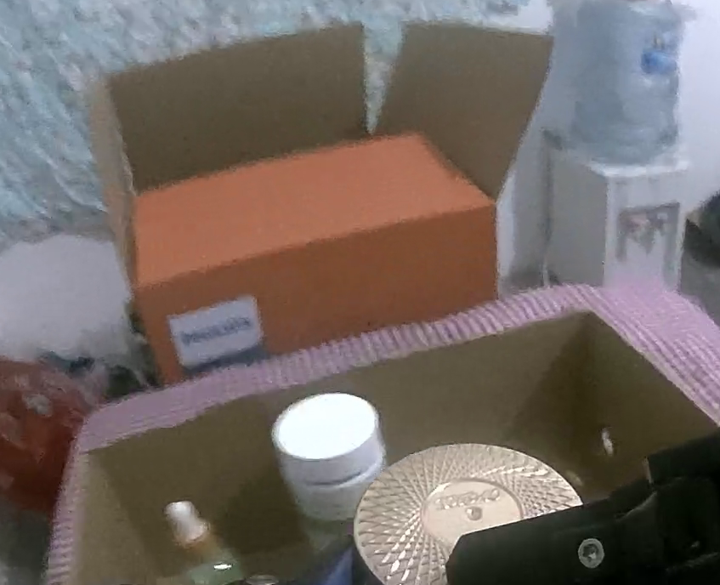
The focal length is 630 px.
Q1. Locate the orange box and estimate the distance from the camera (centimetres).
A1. <316, 244>, 66.7 cm

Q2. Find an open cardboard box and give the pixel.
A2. <649, 379>

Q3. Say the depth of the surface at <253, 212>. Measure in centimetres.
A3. 72.2

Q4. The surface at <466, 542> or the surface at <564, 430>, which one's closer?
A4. surface at <466, 542>

